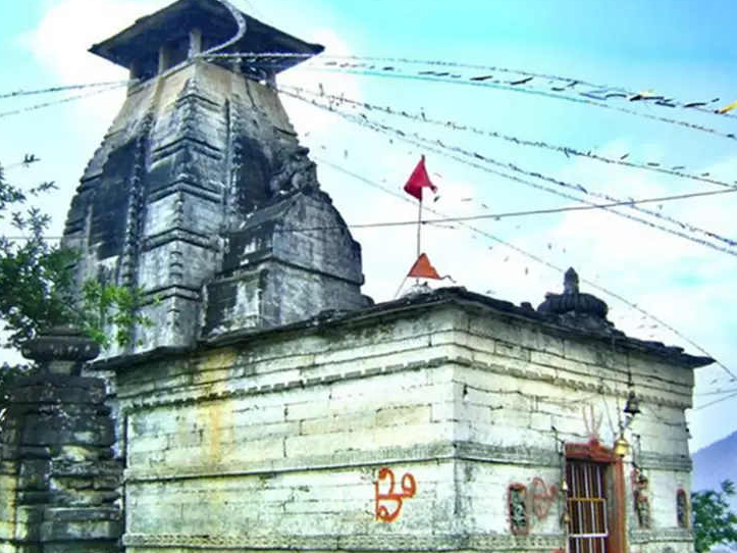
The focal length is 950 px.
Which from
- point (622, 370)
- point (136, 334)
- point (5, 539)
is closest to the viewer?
point (5, 539)

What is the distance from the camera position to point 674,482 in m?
18.1

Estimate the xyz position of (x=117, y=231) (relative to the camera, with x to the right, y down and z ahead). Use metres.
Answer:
(-6.23, -1.13, 23.49)

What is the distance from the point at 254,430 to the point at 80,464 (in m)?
4.55

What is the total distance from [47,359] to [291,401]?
456 cm

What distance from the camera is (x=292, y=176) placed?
2291 cm

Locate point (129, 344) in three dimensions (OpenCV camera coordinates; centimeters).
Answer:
(-549, 156, 2176)

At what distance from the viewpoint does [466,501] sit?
13.4 m

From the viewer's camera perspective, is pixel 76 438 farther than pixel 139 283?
No

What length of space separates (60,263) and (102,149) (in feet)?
32.0

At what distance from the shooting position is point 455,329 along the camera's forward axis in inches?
541

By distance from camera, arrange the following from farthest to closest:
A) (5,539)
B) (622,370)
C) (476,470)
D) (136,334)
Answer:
(136,334)
(622,370)
(476,470)
(5,539)

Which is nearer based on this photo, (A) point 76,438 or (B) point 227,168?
(A) point 76,438

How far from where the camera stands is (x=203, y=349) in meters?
17.0

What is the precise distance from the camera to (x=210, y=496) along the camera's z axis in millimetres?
16584

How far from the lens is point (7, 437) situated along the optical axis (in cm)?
1182

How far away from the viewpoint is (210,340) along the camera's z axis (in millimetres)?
16621

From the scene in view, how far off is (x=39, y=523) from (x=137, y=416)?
22.5 feet

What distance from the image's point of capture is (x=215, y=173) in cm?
2334

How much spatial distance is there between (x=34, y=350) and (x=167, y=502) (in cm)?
601

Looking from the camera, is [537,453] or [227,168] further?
[227,168]

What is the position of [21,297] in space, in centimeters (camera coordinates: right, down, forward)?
(-589, 36, 1605)

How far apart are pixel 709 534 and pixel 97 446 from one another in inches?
920
